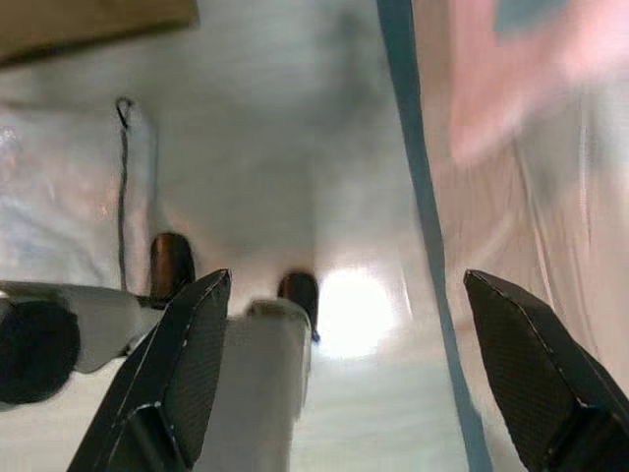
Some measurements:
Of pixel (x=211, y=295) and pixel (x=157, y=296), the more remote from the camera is pixel (x=157, y=296).
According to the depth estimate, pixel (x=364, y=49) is 63 cm from the camera.
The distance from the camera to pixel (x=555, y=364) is 7 cm.
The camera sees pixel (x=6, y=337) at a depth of 29 cm.
